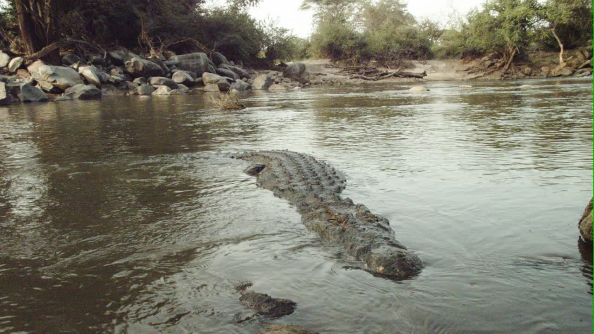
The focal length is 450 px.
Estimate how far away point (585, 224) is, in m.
3.50
